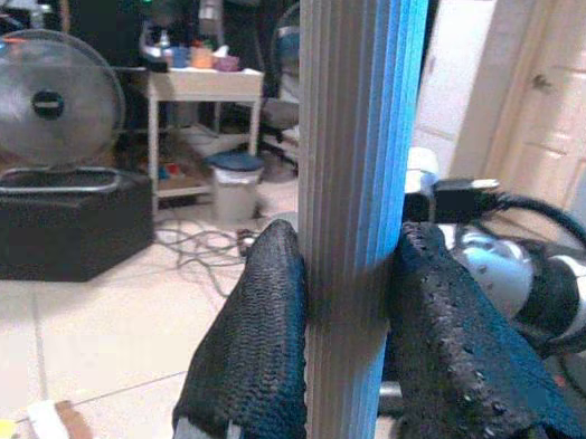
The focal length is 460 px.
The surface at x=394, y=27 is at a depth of 2.7 inches.
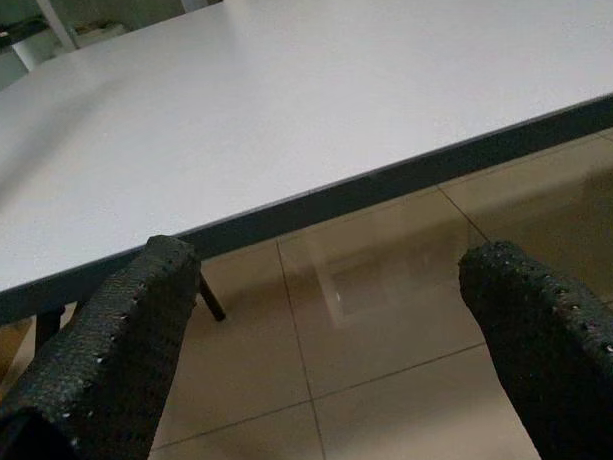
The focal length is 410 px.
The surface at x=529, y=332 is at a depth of 3.0 inches.
